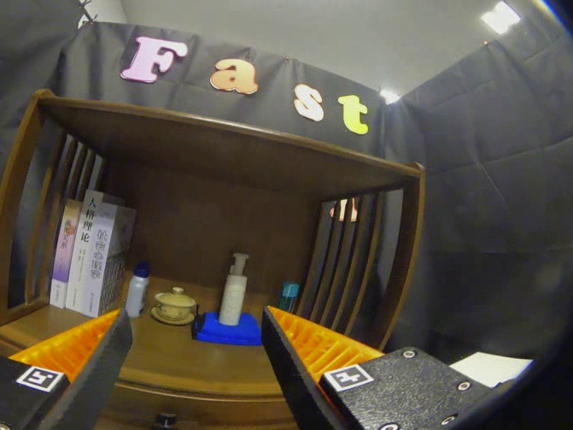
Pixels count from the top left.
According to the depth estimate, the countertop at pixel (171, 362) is 0.343 m from the camera.
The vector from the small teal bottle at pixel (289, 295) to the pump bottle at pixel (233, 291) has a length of 0.119 m.
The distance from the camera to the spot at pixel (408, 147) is 1.290 m.
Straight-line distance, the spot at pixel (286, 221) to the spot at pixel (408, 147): 0.962 m.
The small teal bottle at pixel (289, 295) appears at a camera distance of 0.579 m.
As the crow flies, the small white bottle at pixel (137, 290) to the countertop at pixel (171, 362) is 0.181 m.
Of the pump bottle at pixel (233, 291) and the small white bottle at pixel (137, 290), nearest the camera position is the small white bottle.
